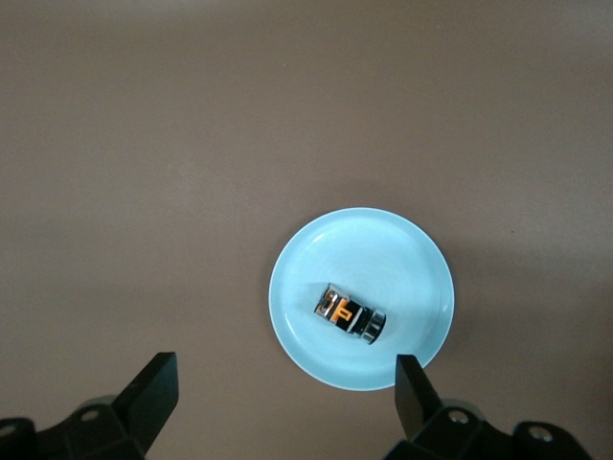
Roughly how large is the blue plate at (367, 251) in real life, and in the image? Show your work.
True size ~ 18.6 cm
Edges: (269, 299), (453, 299)
Apparent size = 453 - 269 = 184 px
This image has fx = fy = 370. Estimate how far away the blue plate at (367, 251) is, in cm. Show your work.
Distance from the camera = focal length * true size / apparent size = 370 * 18.6 / 184 = 37.4 cm
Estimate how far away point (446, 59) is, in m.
0.381
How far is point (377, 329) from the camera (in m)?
0.358
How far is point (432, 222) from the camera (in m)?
0.386
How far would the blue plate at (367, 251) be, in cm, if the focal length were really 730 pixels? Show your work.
Distance from the camera = focal length * true size / apparent size = 730 * 18.6 / 184 = 73.8 cm
